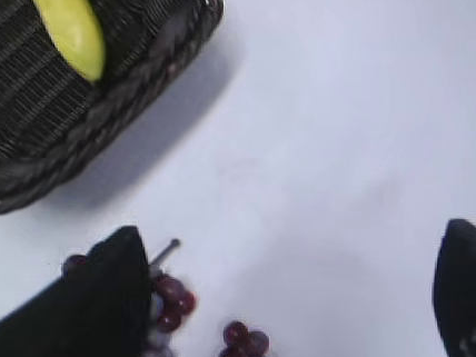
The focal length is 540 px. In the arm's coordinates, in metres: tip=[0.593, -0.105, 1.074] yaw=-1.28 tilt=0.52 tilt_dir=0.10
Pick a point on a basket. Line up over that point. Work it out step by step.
Basket: at (26, 122)
Where the gripper would land: (248, 224)
Error right in the picture ≈ -0.152 m
Error up in the picture ≈ 0.073 m
Picture right, in the arm's axes = (cos(yaw), sin(yaw)) = (cos(-1.28), sin(-1.28)) = (0.287, -0.958)
Picture up, in the arm's axes = (-sin(yaw), cos(yaw)) = (0.958, 0.287)
Move = error right × picture right + error up × picture up = -0.152 × (0.287, -0.958) + 0.073 × (0.958, 0.287) = (0.026, 0.167) m
Target = tip + move = (0.593, -0.105) + (0.026, 0.167) = (0.619, 0.062) m
Length of the move = √(0.026² + 0.167²) = 0.169 m
Lined up before the move (within 0.02 m)? 0.169 ≥ 0.02, so no
